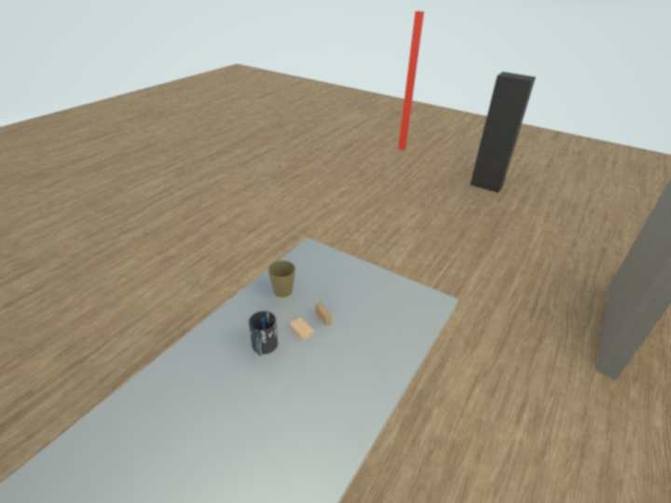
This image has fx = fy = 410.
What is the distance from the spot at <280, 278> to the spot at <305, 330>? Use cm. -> 17.1 cm
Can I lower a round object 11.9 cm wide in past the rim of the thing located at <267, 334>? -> no
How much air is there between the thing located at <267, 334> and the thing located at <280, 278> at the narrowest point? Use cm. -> 13.9 cm
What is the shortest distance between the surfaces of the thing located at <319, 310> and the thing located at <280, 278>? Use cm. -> 10.4 cm
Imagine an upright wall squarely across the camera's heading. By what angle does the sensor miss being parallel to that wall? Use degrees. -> 37 deg
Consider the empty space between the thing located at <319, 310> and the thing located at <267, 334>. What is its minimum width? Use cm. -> 14.1 cm
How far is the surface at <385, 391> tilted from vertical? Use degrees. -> 90 deg
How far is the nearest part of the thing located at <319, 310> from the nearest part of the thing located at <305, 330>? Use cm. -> 4.4 cm
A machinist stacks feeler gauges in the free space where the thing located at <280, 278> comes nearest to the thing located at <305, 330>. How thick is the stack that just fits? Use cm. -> 10.8 cm
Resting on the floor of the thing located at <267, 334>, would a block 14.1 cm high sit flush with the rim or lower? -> no
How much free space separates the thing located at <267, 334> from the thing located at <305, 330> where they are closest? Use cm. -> 5.1 cm
